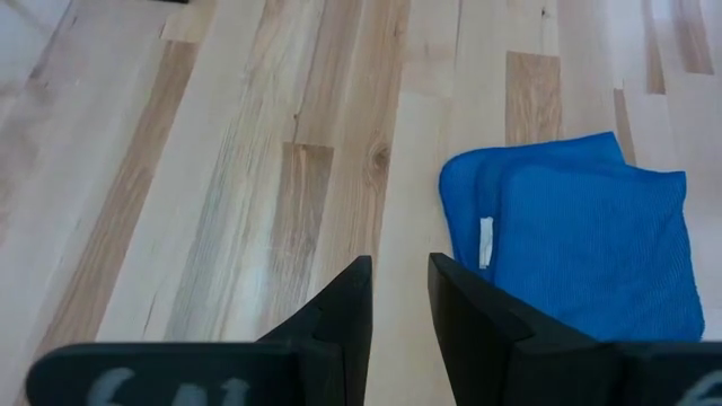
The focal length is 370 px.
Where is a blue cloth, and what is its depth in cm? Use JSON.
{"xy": [592, 261], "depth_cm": 24.6}
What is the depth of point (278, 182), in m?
0.274
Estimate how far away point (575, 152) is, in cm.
27.9
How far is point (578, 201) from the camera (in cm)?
26.1
